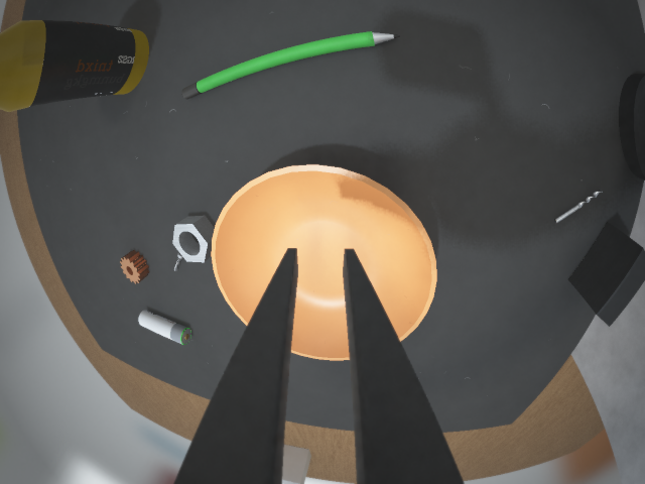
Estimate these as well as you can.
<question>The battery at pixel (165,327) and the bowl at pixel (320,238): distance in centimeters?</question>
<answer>21.4 centimetres</answer>
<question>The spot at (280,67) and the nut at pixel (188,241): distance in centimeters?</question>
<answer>14.7 centimetres</answer>
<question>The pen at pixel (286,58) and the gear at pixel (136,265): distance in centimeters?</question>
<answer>23.0 centimetres</answer>
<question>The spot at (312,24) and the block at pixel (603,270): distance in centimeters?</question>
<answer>26.4 centimetres</answer>
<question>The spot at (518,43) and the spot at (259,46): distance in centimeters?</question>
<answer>16.0 centimetres</answer>
